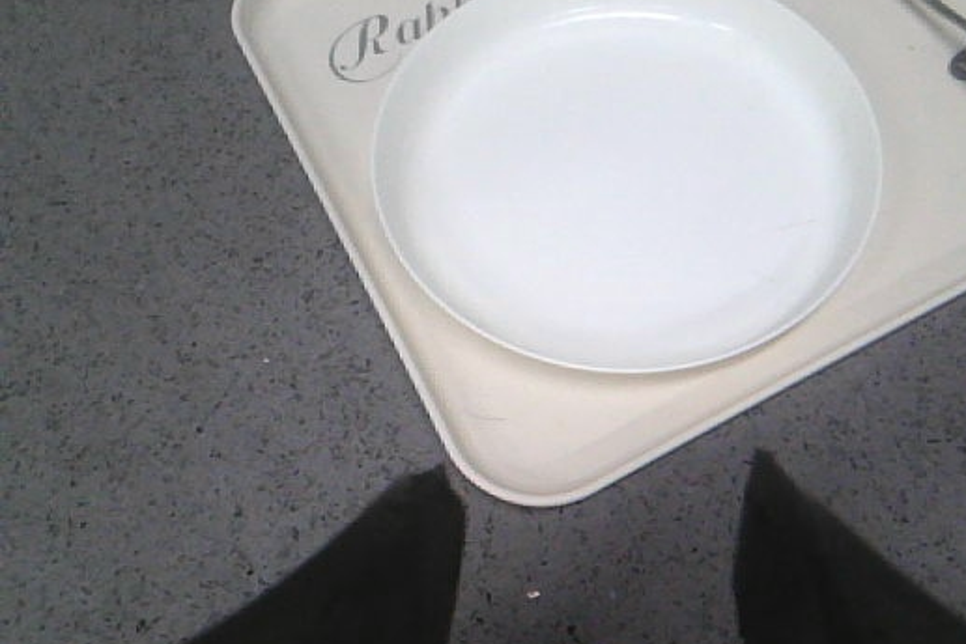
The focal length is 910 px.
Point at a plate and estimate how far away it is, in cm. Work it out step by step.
Location: (628, 152)
Edge pixels: (375, 145), (878, 187)
Apparent span = sqrt((878 - 375)^2 + (187 - 145)^2) = 505 px
Actual span: about 18.4 cm
Depth = focal length * actual span / apparent span = 910 * 18.4 / 505 = 33.2 cm
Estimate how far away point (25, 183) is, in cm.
35.1
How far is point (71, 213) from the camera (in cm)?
34.5
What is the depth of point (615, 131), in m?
0.36
